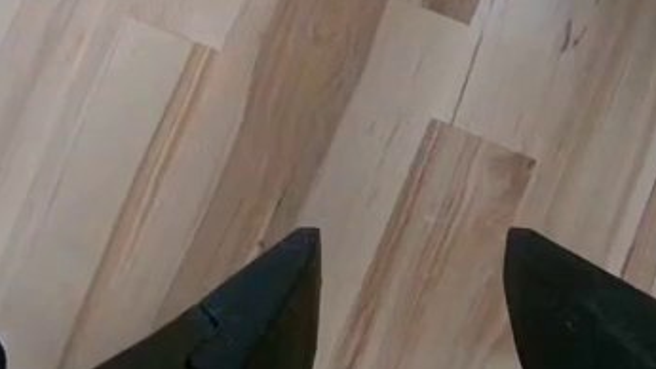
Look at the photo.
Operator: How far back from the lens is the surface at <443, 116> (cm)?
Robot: 23.9
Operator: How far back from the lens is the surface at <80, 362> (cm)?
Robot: 25.3
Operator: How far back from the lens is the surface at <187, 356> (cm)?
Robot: 6.4
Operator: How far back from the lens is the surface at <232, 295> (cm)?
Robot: 7.9
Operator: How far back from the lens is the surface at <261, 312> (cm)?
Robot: 7.3
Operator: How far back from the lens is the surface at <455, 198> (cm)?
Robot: 23.7
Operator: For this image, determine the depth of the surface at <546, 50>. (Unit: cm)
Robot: 23.5
